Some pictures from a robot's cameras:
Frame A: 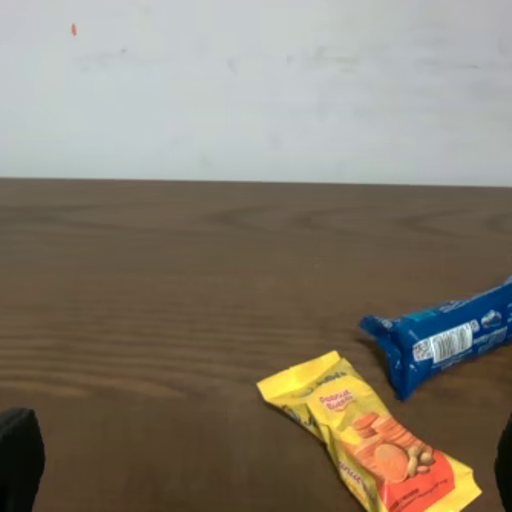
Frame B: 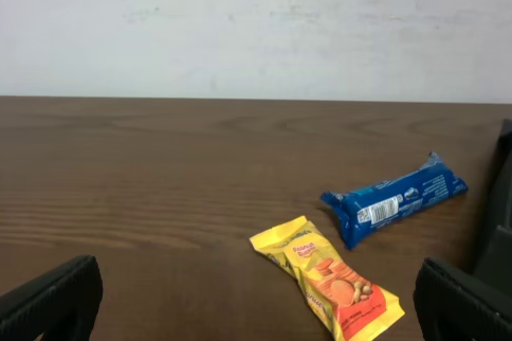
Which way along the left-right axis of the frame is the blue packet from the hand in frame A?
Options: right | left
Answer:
right
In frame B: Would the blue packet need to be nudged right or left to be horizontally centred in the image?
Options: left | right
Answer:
left
